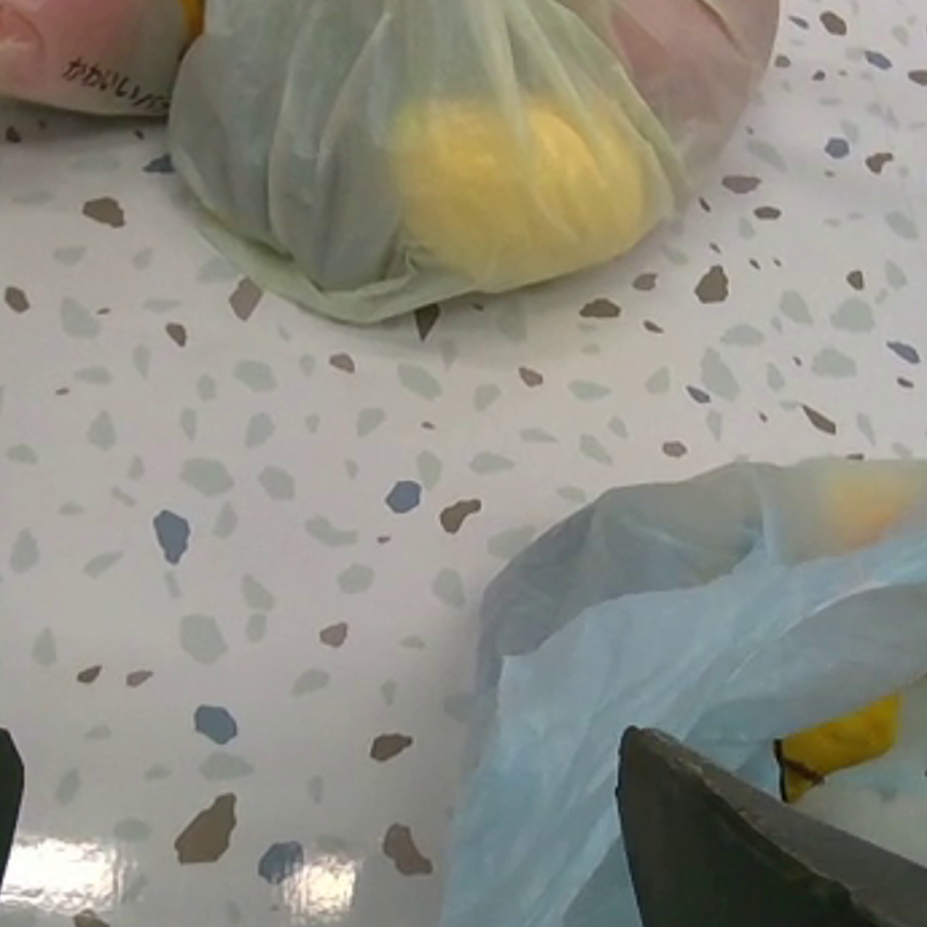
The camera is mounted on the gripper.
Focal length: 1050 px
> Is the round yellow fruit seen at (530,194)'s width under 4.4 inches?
Yes
